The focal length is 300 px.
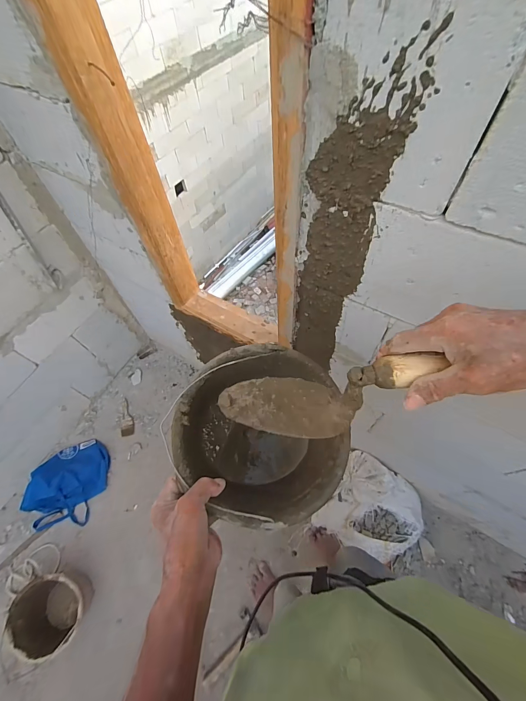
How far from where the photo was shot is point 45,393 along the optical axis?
1335 mm

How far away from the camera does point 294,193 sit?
1.471 feet

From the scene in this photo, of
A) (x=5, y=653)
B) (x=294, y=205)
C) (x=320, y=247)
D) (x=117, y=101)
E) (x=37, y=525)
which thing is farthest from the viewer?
(x=37, y=525)

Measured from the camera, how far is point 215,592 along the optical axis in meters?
1.226

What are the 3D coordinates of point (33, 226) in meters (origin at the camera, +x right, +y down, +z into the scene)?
(-0.743, -0.401, 0.979)

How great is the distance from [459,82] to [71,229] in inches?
49.45

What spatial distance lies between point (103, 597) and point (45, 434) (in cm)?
76.9

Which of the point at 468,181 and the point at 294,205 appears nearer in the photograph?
the point at 468,181

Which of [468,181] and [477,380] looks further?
[468,181]

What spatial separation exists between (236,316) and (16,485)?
51.89 inches

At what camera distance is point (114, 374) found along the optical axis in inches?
65.71

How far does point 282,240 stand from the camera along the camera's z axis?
0.540m

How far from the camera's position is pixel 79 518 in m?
1.360

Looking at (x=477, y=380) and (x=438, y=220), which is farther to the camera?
(x=438, y=220)

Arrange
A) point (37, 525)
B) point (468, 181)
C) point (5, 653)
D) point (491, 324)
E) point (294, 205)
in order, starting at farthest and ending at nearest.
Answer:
point (37, 525) > point (5, 653) > point (294, 205) > point (468, 181) > point (491, 324)

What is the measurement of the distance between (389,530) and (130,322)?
153.4 centimetres

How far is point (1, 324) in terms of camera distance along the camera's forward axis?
1053mm

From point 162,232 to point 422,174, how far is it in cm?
67.8

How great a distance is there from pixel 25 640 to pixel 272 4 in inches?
72.11

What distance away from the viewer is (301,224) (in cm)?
50.0

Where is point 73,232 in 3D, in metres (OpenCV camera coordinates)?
(-0.718, -0.448, 1.150)

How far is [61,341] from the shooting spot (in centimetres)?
131.0

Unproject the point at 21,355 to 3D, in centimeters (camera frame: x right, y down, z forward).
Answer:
(-93.2, 1.9, 116.8)
